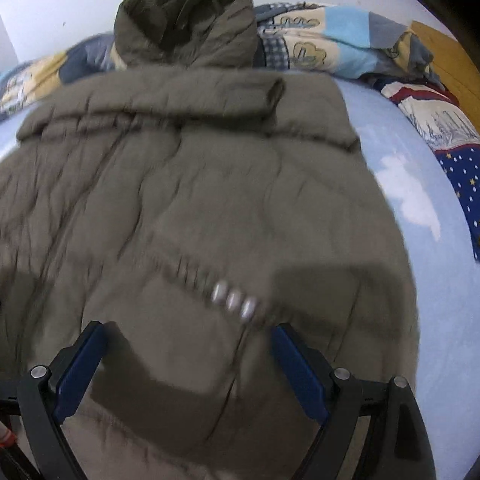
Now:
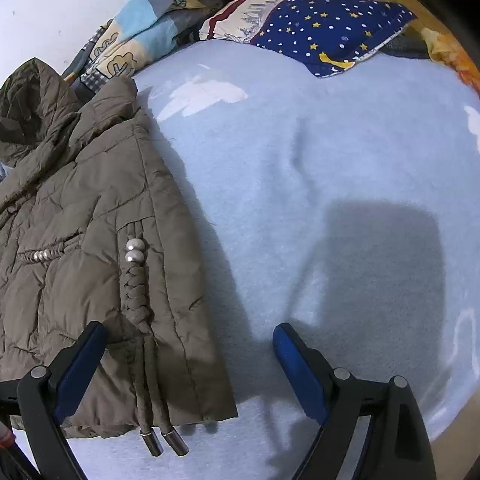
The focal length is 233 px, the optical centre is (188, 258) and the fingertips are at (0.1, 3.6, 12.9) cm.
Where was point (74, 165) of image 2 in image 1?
[273, 149]
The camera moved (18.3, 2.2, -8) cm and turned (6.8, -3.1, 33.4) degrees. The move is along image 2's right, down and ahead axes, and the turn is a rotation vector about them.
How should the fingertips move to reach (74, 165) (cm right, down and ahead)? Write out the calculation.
Same point in image 1: (273, 149)
Lens distortion: too large to triangulate
Depth ≈ 26.0 cm
Right of the camera ≈ -14.9 cm
Down from the camera ≈ -12.2 cm
From the fingertips = (right, down, depth) − fingertips = (-14.9, -12.2, 26.0) − (0.1, 3.6, 12.9) = (-15.0, -15.8, 13.1) cm
Between the fingers? no
